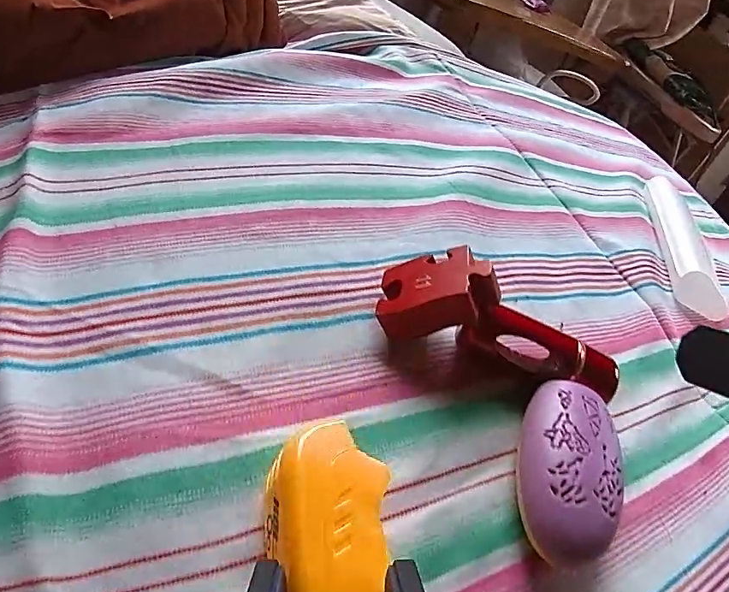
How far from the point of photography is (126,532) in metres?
0.123

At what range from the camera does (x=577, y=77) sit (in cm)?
86.4

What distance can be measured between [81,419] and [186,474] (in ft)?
0.127

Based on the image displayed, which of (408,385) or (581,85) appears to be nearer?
(408,385)

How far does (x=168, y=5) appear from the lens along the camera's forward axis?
31.1 centimetres

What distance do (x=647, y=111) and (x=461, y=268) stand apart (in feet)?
5.505

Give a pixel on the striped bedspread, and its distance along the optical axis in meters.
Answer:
[90,316], 0.171 meters

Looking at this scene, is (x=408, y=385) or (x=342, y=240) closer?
(x=408, y=385)

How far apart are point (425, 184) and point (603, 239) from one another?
5.21 inches

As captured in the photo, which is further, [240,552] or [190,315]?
[190,315]

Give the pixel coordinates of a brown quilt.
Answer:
(4, 26)

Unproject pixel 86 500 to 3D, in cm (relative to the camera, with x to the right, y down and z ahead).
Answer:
(-7.9, 5.4, 12.5)

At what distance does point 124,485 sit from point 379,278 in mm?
137

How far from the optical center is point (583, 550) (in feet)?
0.459

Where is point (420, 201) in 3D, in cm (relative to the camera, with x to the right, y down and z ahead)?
(3.0, -5.3, 28.5)

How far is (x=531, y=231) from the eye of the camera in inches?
12.07

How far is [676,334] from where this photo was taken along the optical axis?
28.6 cm

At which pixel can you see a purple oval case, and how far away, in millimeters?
[573,479], 152 millimeters

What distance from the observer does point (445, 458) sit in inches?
6.85

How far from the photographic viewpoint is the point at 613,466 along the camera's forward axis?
162mm
